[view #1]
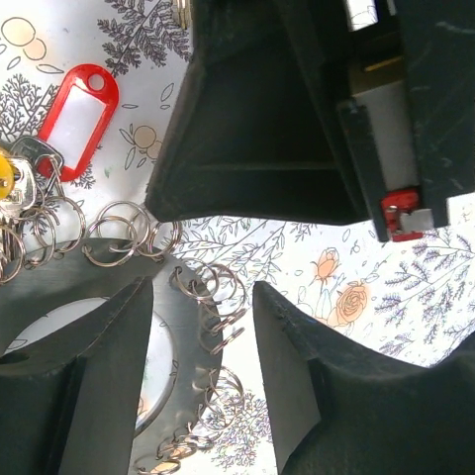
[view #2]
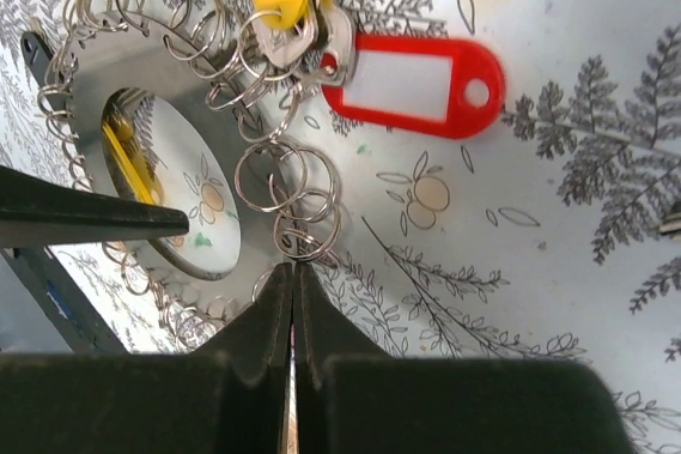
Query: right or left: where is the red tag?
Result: Right.
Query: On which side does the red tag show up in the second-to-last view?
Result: Left.
